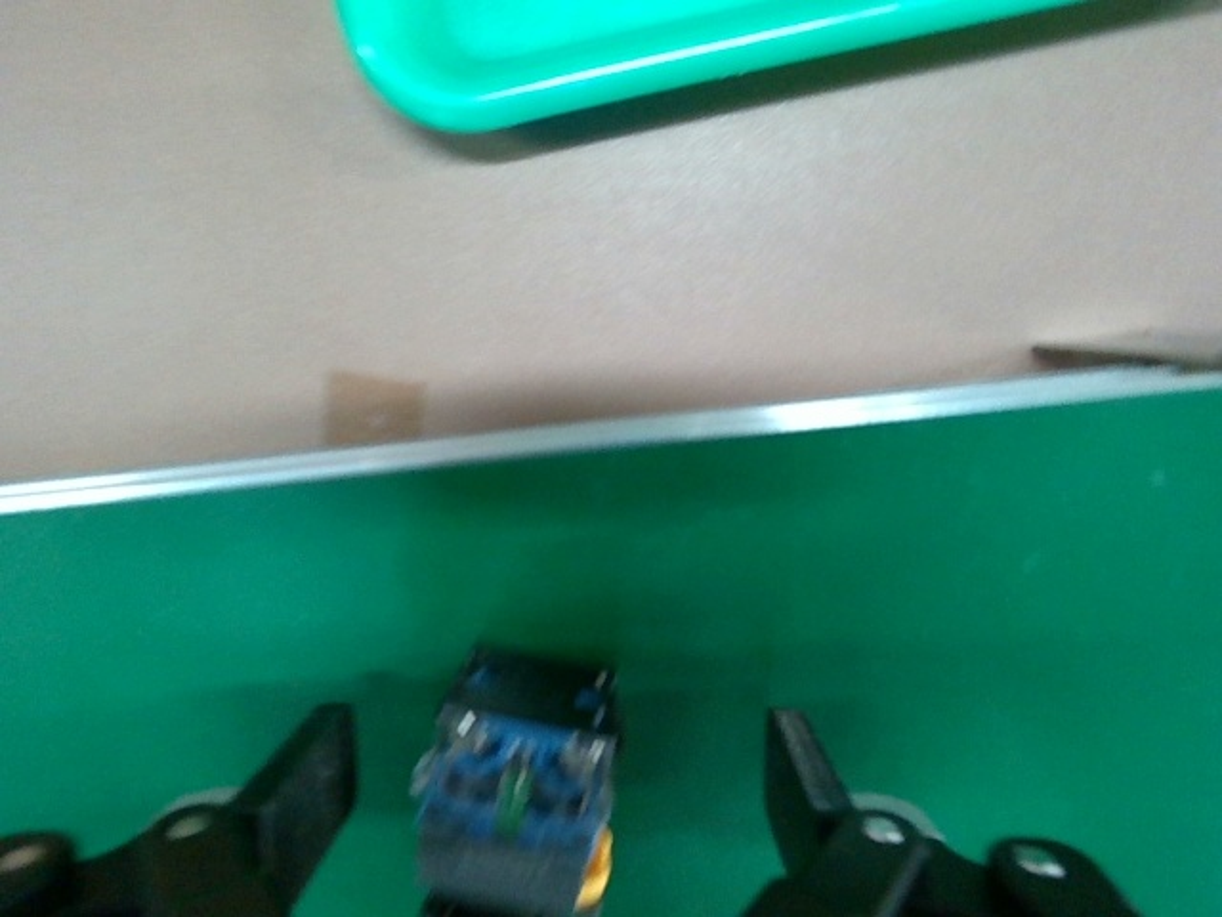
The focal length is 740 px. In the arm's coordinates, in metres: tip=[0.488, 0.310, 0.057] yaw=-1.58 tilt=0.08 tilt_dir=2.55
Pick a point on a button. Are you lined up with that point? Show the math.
Button: pixel (512, 788)
Going straight down, the gripper lands at: (567, 730)
Error right in the picture: about -0.007 m
Error up in the picture: about 0.005 m (measured parallel to the ground, though from here the point appears below the landing spot)
Picture right, in the arm's axes = (cos(yaw), sin(yaw)) = (cos(-1.58), sin(-1.58)) = (-0.009, -1.000)
Picture up, in the arm's axes = (-sin(yaw), cos(yaw)) = (1.000, -0.009)
Move = error right * picture right + error up * picture up = -0.007 * (-0.009, -1.000) + 0.005 * (1.000, -0.009) = (0.005, 0.007) m
New position = tip + move = (0.488, 0.310) + (0.005, 0.007) = (0.493, 0.317) m
Length of the move = sqrt(0.005^2 + 0.007^2) = 0.009 m
Lined up (within 0.02 m)? 0.009 < 0.02, so yes
